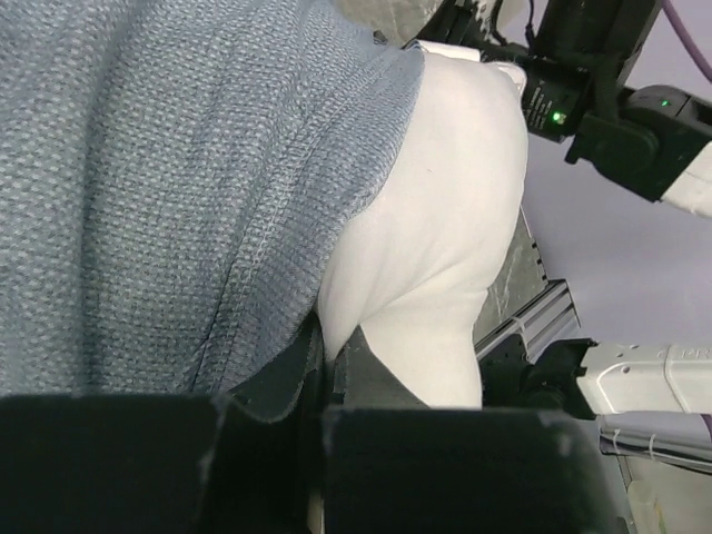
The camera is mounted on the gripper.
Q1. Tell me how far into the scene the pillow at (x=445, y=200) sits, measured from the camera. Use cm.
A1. Approximately 15.4 cm.

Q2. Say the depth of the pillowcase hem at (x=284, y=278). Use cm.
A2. The depth is 11.7 cm.

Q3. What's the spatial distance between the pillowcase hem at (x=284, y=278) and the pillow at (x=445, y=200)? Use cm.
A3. They're about 6.9 cm apart.

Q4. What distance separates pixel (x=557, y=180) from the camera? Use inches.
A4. Close to 28.1 in.

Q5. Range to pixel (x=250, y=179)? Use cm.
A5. I'd estimate 11.7 cm.

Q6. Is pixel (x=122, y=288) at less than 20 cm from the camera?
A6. Yes

